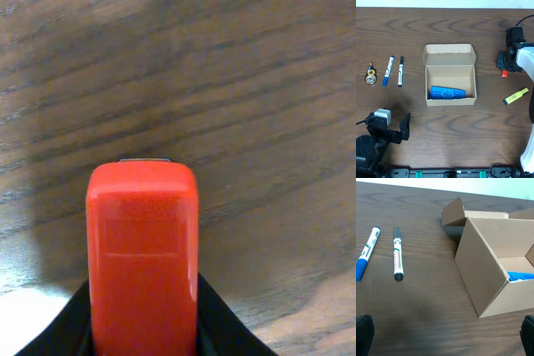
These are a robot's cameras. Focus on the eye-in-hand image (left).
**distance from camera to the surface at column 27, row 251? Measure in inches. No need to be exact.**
The depth is 4 inches.

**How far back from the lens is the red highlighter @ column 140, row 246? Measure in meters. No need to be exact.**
The depth is 0.06 meters.

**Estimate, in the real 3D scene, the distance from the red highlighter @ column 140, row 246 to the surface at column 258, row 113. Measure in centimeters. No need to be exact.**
The distance is about 6 centimeters.

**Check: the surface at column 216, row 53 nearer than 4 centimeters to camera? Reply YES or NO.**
NO

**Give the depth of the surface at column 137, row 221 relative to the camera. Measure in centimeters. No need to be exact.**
I'd estimate 6 centimeters.

